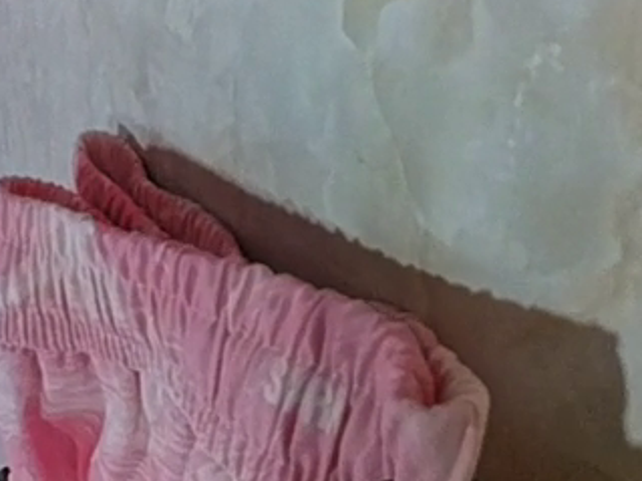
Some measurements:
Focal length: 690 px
Is the distance from the camera to pixel 323,286 smaller than the distance from the camera to pixel 484,290? Yes or no? no
Camera-to-pixel 35,278 range? Maybe 15.9 cm.
For this image, determine the depth of pixel 578,176. The depth is 8.4 cm.
